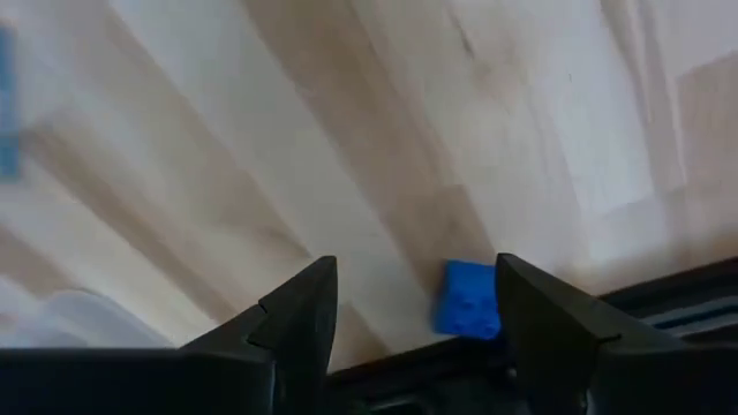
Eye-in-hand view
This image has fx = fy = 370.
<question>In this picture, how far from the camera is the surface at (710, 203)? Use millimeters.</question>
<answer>The camera is separated from the surface at (710, 203) by 178 millimetres.</answer>
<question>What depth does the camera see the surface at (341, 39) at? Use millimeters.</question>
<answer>The range from the camera to the surface at (341, 39) is 143 millimetres.</answer>
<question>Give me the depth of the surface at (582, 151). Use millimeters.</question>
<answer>The depth of the surface at (582, 151) is 165 millimetres.</answer>
